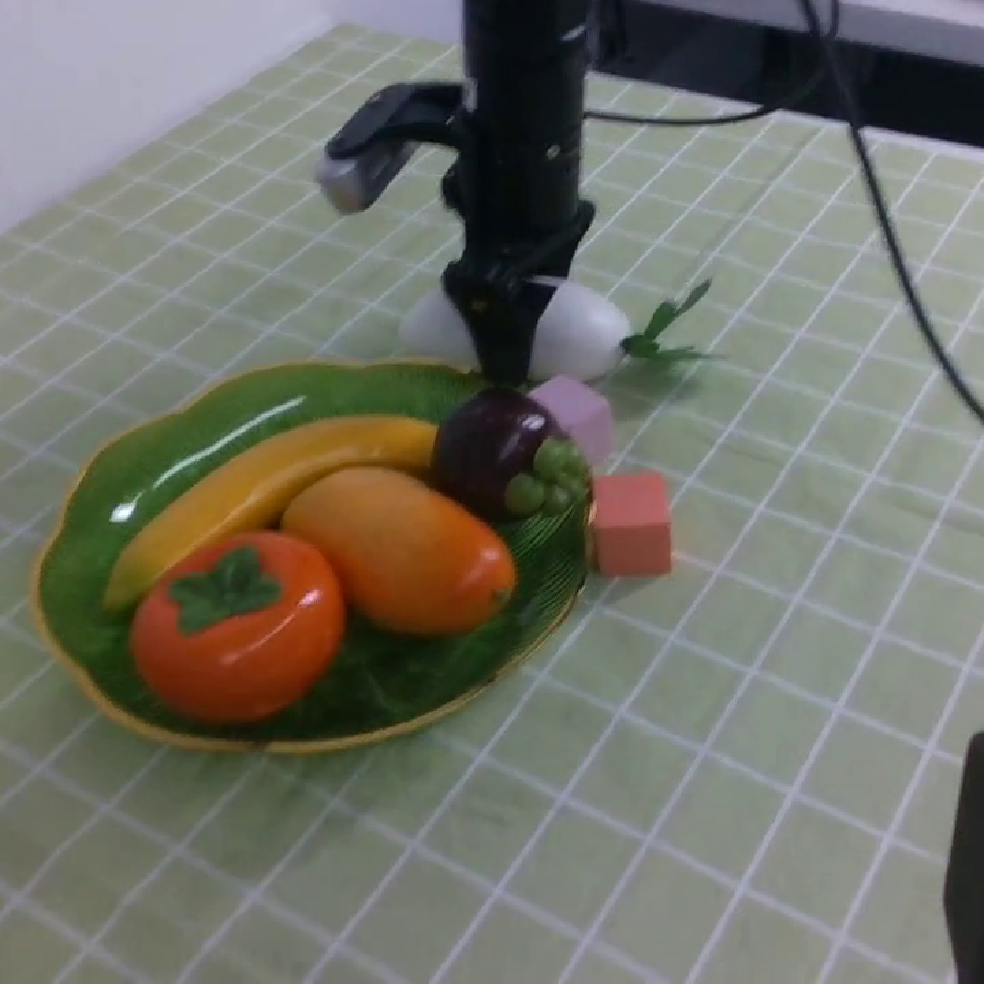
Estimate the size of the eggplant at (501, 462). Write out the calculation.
Actual span ≈ 6.2 cm
Endpoints: (456, 409), (546, 514)
Span in pixels = √((546 − 456)² + (514 − 409)²) = 138 px
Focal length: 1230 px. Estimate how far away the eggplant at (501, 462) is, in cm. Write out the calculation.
Distance from the camera = focal length × actual span ÷ span in pixels = 1230 × 6.2 ÷ 138 = 55.3 cm
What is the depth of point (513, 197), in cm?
56.7
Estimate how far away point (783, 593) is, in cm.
55.3
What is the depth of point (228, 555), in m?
0.503
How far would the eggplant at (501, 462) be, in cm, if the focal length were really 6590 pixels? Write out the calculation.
Distance from the camera = focal length × actual span ÷ span in pixels = 6590 × 6.2 ÷ 138 = 296.1 cm
